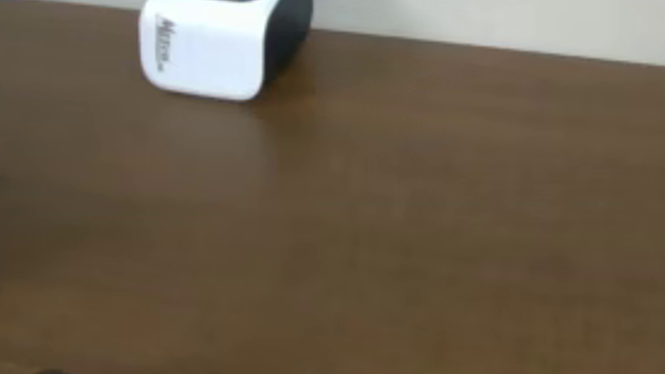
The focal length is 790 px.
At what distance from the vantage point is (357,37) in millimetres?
644

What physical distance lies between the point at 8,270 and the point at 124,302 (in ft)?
0.21

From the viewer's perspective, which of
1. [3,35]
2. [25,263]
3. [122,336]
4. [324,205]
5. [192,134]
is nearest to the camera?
[122,336]

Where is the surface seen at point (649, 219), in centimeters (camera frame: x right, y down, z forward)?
(17.6, 1.9, 41.8)

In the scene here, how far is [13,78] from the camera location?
0.59 metres

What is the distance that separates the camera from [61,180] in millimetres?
477

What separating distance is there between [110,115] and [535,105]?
0.28m

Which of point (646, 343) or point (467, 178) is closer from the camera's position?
point (646, 343)

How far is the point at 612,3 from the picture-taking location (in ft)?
1.87

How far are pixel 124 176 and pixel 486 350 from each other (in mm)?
241

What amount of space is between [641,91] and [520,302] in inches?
10.21

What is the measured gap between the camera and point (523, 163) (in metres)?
0.47

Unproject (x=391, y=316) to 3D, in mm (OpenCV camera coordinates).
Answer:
(29, 59, 367)

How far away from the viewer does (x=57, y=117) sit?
539 millimetres

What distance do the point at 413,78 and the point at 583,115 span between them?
128mm

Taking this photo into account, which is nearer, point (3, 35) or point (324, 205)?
point (324, 205)

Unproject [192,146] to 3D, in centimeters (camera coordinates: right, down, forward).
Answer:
(-8.3, -2.6, 50.3)

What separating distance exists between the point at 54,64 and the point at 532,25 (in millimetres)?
359

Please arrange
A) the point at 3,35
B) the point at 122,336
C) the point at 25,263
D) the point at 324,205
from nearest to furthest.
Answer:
the point at 122,336
the point at 25,263
the point at 324,205
the point at 3,35

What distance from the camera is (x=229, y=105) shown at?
0.55 meters

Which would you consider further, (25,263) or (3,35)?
(3,35)

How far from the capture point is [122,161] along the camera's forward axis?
1.616ft

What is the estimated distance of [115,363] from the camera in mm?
354
